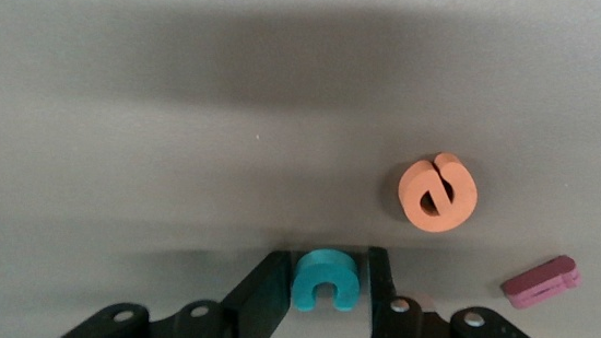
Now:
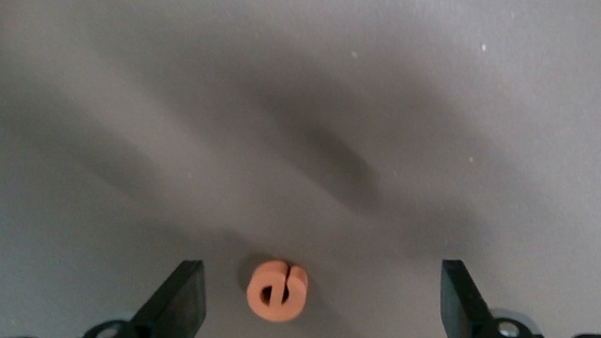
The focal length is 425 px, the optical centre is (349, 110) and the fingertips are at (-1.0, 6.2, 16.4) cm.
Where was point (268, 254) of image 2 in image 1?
[401, 163]
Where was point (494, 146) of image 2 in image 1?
out of view
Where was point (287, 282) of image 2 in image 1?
[442, 176]
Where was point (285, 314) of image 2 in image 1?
[463, 211]
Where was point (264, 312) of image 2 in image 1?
[438, 223]
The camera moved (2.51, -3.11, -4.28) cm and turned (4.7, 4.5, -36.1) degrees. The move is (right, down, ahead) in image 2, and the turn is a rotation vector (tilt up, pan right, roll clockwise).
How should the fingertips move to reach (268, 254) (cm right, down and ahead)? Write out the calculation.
In image 1: (401, 163)
Lens distortion: small
With the camera's turn undone = (401, 163) rotated by (-4.7, -4.5, 36.1) degrees = (318, 207)
Shift in x = 318 - 268 = 50 px
Pixels from centre = 318 - 349 = -31 px
Depth = (focal length · move right - pixels from centre · move ahead) / shift = (425 · 2.51 - (-31) · (-4.28)) / 50 = (1066.75 - 132.68) / 50 = 934.07 / 50 = 18.7 cm
Right of the camera = (x - centre x) · depth / focal length = (268 - 349) · 18.7 / 425 = -3.6 cm
Down from the camera = (y - centre y) · depth / focal length = (254 - 110) · 18.7 / 425 = 6.3 cm
From the fingertips = (right, down, depth) - fingertips = (-3.6, 6.3, 18.7) - (-1.0, 6.2, 16.4) = (-2.6, 0.1, 2.3) cm
Would closing now pinch that exact spot? no
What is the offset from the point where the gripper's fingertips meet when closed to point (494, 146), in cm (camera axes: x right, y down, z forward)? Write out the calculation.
In image 1: out of view, so can't triangulate
Depth ≈ 17.0 cm
Right of the camera = (x - centre x) · depth / focal length = (494 - 349) · 17.0 / 425 = 5.8 cm
Down from the camera = (y - centre y) · depth / focal length = (146 - 110) · 17.0 / 425 = 1.4 cm
From the fingertips = (right, down, depth) - fingertips = (5.8, 1.4, 17.0) - (-1.0, 6.2, 16.4) = (6.8, -4.8, 0.6) cm
Would closing now pinch that exact spot? no
